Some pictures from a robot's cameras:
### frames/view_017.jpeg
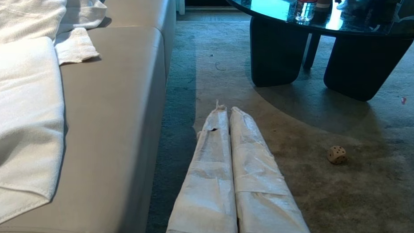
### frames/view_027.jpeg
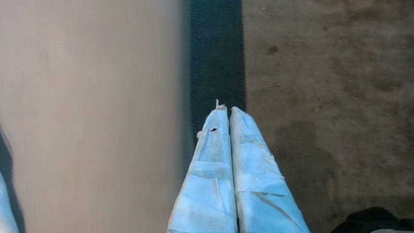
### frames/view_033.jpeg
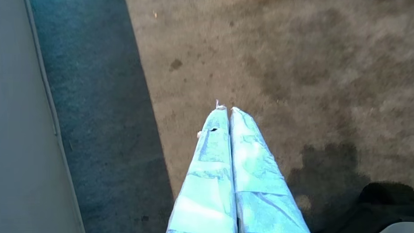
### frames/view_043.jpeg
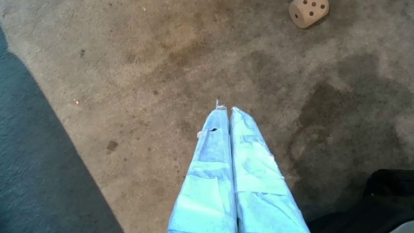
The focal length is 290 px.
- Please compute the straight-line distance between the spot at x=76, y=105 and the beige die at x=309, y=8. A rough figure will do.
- Close to 0.47 m.
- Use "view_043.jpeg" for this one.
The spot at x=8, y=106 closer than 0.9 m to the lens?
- yes
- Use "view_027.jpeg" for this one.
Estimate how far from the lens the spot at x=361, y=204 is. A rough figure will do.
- Around 0.64 m.
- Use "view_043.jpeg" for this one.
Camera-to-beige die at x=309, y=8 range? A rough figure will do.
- The camera is 0.50 m from the beige die at x=309, y=8.
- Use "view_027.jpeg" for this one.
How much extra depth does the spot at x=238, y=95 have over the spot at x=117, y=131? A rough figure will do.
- About 0.47 m.
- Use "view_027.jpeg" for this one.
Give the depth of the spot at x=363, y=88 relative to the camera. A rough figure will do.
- About 0.69 m.
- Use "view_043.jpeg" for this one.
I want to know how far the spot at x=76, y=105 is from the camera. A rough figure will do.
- 0.57 m or so.
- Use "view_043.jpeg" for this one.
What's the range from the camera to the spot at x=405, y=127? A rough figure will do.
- The spot at x=405, y=127 sits about 0.57 m away.
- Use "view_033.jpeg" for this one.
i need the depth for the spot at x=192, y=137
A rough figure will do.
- Estimated at 0.60 m.
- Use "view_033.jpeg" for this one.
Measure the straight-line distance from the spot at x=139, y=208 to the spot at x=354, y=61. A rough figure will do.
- Just about 0.54 m.
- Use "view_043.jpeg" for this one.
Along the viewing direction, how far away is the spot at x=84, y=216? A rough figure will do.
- Somewhere near 0.59 m.
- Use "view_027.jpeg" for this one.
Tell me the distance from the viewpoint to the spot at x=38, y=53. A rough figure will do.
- The depth is 0.23 m.
